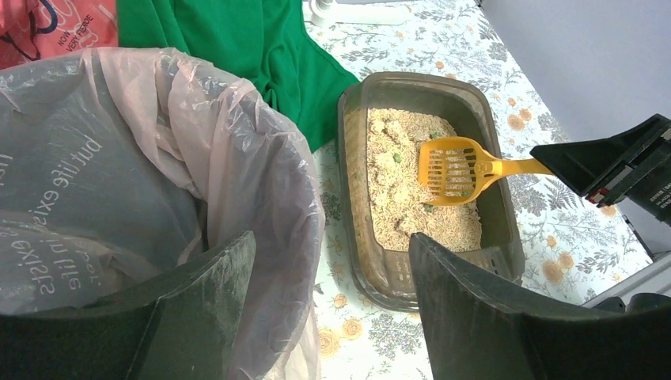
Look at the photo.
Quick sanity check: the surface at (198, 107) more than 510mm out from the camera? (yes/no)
no
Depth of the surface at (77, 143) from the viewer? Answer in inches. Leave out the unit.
8.7
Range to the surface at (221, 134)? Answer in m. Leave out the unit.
0.254
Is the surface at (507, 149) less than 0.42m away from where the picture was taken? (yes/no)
no
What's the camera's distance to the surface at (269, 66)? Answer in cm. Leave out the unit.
53.7
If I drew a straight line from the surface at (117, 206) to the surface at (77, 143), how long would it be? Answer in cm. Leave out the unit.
6.0
